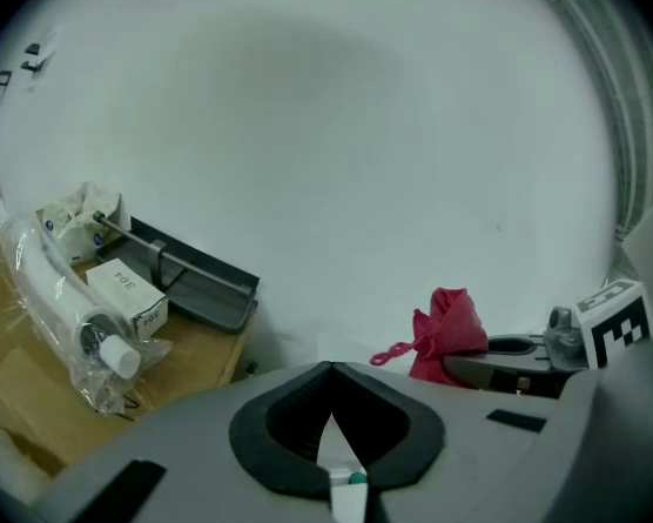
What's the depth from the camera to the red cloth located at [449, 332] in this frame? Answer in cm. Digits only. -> 13.4
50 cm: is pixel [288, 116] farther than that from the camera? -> no
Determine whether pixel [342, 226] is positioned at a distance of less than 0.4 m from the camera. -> yes
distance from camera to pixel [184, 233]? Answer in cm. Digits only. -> 27.2
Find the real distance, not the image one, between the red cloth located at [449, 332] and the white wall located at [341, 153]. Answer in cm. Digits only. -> 27.7
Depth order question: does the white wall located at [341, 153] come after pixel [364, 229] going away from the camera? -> no
